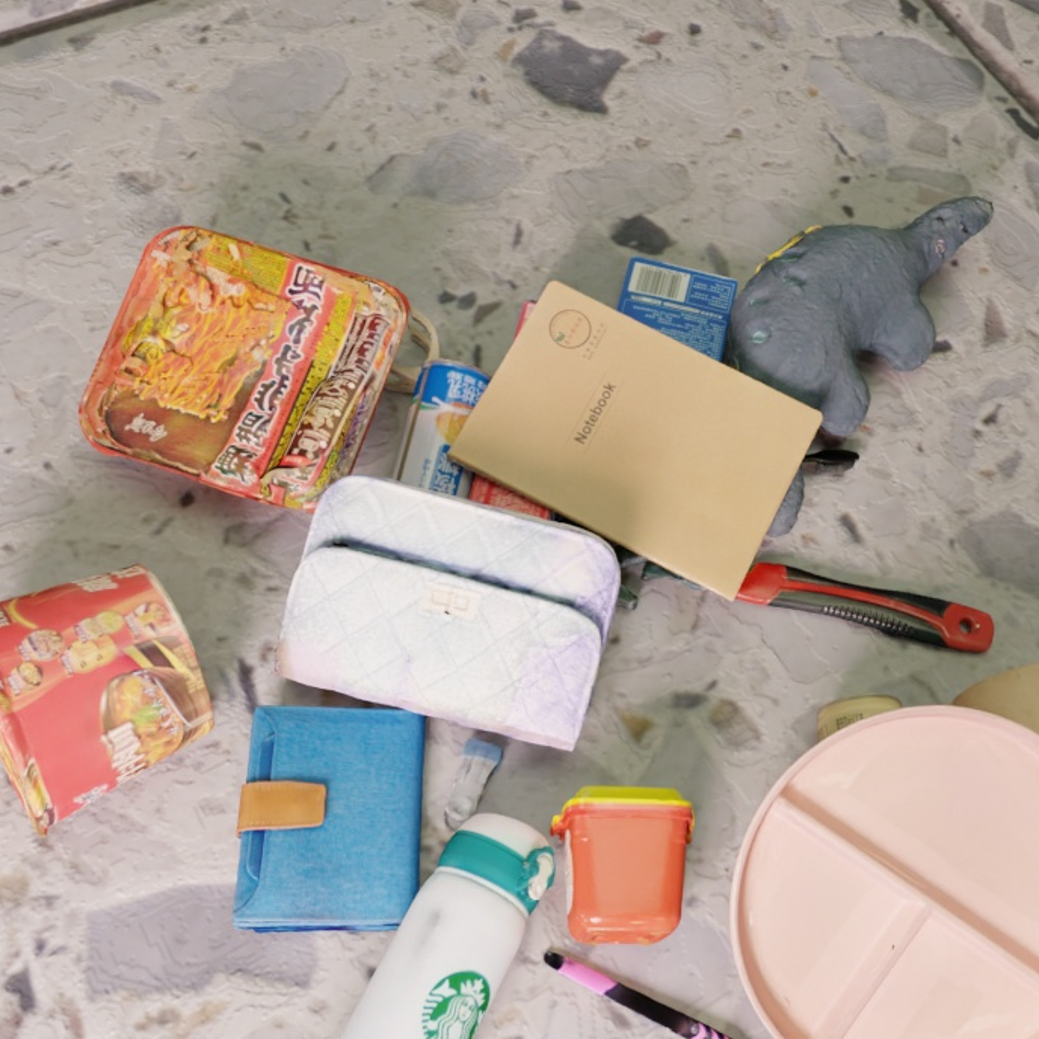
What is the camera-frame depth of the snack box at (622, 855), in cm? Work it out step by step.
Edge pixels: (622, 786), (622, 944)
Real span parallel to the image plane ≈ 9.1 cm
Span in pixels = 944 − 786 = 158 px
Focal length ≈ 1390 px
Distance = focal length × real span / span in pixels = 1390 × 9.1 / 158 = 80.1 cm
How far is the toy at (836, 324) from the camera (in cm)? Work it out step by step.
Edge pixels: (993, 205), (820, 434)
Real span parallel to the image plane ≈ 21.0 cm
Span in pixels = √((993 − 820)² + (434 − 205)²) = 287 px
Distance = focal length × real span / span in pixels = 1390 × 21.0 / 287 = 101.7 cm
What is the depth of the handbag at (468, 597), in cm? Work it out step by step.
Edge pixels: (292, 577), (603, 654)
Real span parallel to the image plane ≈ 19.4 cm
Span in pixels = √((603 − 292)² + (654 − 577)²) = 320 px
Distance = focal length × real span / span in pixels = 1390 × 19.4 / 320 = 84.3 cm
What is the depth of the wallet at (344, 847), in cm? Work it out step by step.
Edge pixels: (327, 707), (327, 930)
Real span parallel to the image plane ≈ 13.1 cm
Span in pixels = 930 − 707 = 223 px
Distance = focal length × real span / span in pixels = 1390 × 13.1 / 223 = 81.7 cm
